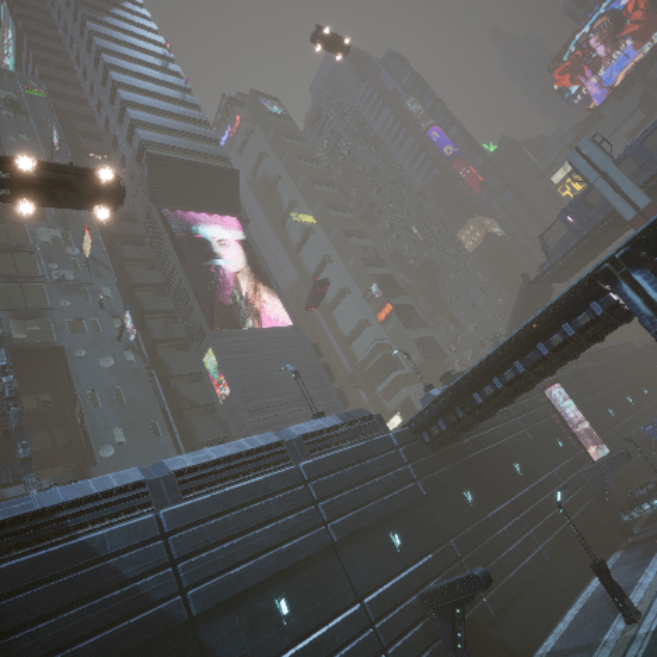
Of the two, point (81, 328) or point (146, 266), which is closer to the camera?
point (81, 328)

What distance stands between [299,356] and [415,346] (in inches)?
965

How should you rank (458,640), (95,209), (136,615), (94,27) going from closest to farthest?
(136,615) → (458,640) → (95,209) → (94,27)

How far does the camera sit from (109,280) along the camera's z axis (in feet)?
121

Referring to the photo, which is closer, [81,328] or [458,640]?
[458,640]

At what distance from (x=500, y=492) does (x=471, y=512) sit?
10.5ft

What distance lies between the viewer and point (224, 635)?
14.1 metres

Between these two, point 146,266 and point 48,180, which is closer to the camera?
point 48,180

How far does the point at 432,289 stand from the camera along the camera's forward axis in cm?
7837

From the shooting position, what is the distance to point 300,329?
41922 mm

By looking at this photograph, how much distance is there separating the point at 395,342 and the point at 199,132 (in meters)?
34.4

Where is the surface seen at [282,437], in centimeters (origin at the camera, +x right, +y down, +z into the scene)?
(-211, 517, 2094)

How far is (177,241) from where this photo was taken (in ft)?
207

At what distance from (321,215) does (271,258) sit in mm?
12172

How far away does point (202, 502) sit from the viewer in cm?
1638

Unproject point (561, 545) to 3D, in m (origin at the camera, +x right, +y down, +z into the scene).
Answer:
(13.42, 12.52, 24.15)

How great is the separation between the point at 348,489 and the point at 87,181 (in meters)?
16.6

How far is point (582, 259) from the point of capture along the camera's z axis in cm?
4149

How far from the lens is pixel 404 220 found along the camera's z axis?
80.6 m

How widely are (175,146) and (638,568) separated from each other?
48.8 metres

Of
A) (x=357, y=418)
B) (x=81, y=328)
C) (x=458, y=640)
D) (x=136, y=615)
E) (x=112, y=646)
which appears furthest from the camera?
(x=81, y=328)

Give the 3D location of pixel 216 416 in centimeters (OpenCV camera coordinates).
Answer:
(-864, 699, 3532)

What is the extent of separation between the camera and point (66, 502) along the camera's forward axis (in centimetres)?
1490
